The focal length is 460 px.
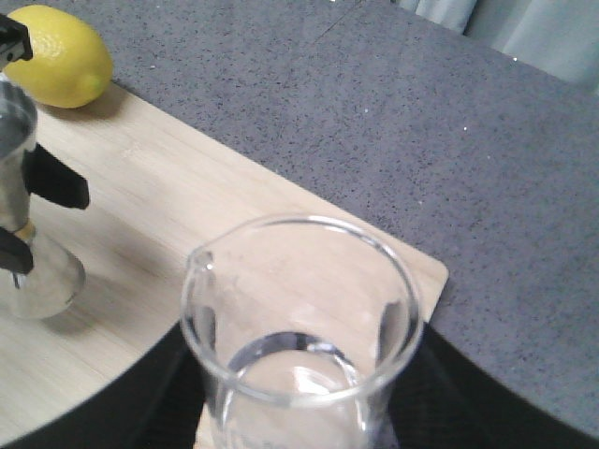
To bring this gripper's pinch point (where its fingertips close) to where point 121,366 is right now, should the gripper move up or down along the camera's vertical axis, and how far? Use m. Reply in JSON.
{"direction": "down", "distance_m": 0.051}

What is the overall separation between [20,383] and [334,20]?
0.44m

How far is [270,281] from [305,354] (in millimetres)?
31

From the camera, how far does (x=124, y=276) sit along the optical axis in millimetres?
282

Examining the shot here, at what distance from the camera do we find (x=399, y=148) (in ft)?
1.33

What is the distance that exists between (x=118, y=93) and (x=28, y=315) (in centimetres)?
19.9

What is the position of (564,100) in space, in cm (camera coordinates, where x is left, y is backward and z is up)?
(-27.1, -48.0, 11.9)

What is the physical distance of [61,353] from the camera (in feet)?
0.82

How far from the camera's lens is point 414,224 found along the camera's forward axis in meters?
0.36

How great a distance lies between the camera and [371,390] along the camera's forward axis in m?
0.09

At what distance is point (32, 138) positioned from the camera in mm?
152

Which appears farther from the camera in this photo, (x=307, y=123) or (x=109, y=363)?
(x=307, y=123)

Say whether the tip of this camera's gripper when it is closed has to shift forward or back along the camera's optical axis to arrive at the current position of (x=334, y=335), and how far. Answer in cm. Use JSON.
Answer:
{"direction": "forward", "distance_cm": 2.2}

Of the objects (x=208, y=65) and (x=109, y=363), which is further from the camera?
(x=208, y=65)

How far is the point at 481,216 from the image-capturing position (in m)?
0.37

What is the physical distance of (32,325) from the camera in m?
0.26

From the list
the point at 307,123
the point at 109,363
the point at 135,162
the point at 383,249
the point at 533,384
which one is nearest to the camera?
the point at 383,249

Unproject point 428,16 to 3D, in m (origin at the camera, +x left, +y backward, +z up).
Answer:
(-0.145, -0.534, 0.230)

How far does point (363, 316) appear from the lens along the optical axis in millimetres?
129

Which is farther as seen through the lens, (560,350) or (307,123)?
(307,123)

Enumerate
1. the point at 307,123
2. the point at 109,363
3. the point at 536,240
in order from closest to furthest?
the point at 109,363 < the point at 536,240 < the point at 307,123

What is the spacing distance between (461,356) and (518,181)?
1.168ft

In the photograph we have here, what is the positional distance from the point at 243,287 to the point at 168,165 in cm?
23.2

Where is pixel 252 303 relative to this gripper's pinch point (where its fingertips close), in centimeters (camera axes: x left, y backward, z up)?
(1.5, -1.1, 0.7)

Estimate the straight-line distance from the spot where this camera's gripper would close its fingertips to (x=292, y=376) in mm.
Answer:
26

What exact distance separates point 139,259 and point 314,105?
216mm

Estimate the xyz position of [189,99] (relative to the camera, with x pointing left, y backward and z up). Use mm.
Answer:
(99, -401, 100)
